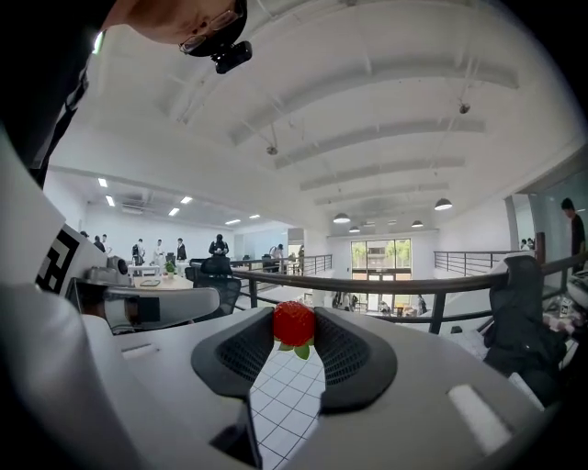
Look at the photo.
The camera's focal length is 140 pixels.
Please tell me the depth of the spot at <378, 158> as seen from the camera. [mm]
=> Approx. 3187 mm.
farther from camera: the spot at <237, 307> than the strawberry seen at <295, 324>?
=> Yes.
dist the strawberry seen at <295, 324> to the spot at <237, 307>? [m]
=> Approx. 1.499 m.
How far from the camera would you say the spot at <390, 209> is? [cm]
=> Approx. 517.3 cm.
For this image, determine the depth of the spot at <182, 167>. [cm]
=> Approx. 192.3 cm.
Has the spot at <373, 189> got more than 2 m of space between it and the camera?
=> Yes.
